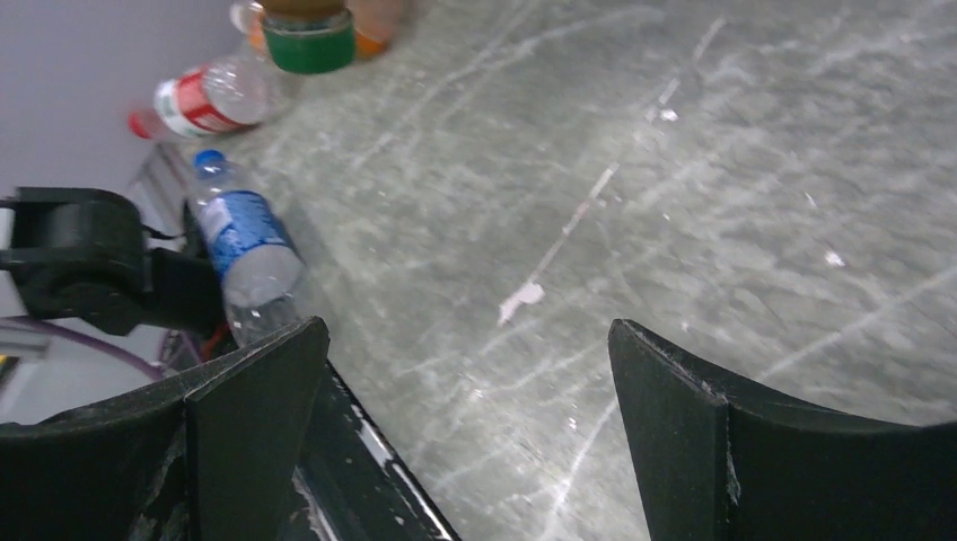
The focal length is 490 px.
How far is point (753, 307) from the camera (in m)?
0.223
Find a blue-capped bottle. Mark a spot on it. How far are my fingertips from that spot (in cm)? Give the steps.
Where the fingertips would meet: pixel (468, 329), depth ≈ 14.9 cm
Blue-capped bottle: pixel (257, 264), depth ≈ 35.6 cm
Ahead = object depth − fingertip depth = 35.6 − 14.9 = 20.7 cm
Right of the fingertips ≈ -16.2 cm
Down from the fingertips ≈ -2.2 cm
Distance = √(ahead² + right² + down²) = √(20.7² + (-16.2)² + (-2.2)²) = 26.4 cm
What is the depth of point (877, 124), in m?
0.218
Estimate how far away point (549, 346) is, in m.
0.269
